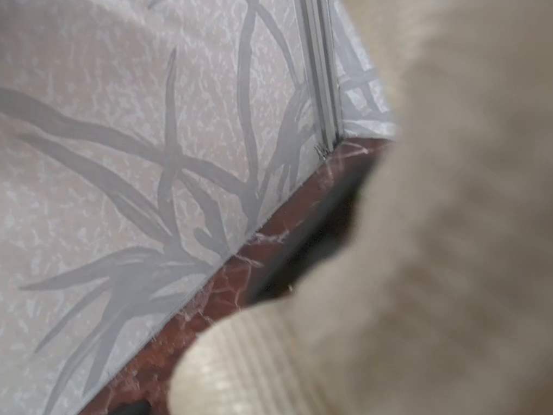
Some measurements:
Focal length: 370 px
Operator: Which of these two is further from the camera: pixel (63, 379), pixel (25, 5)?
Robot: Pixel (63, 379)
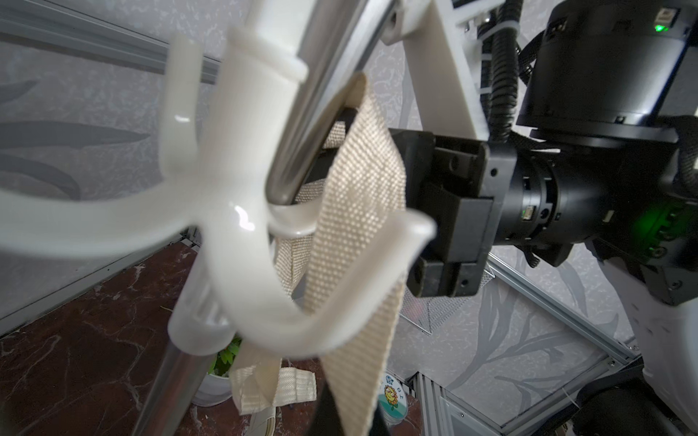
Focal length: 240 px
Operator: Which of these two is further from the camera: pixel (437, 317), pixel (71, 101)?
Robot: Pixel (437, 317)
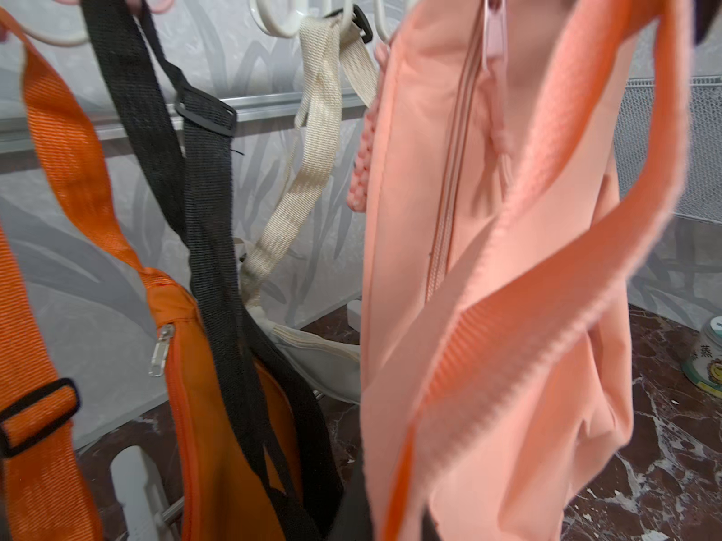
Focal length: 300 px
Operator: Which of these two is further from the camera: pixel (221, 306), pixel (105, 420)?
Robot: Pixel (105, 420)
